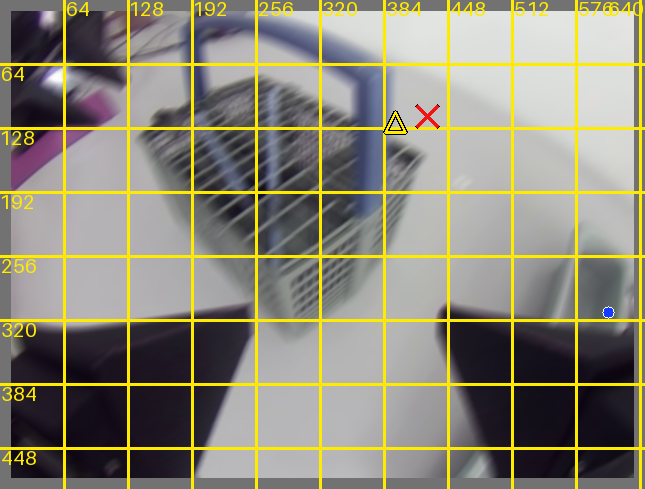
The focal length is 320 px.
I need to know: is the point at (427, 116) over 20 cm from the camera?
yes

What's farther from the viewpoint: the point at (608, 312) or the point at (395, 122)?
point at (395, 122)

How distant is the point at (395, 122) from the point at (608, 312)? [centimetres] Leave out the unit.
41.0

